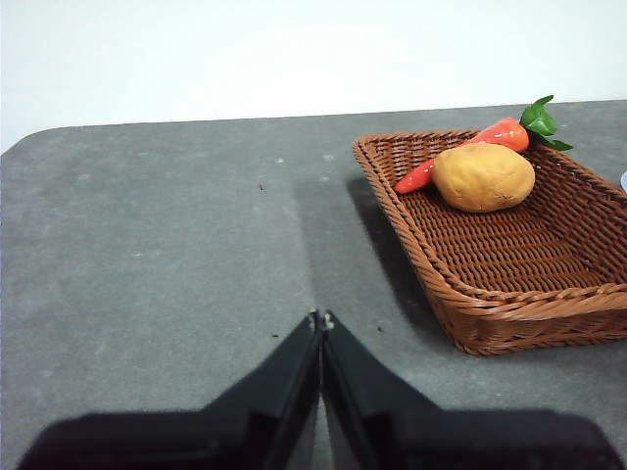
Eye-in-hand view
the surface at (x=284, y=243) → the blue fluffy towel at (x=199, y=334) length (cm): not in the image
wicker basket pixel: (x=460, y=294)
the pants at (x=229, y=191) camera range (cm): no pants visible
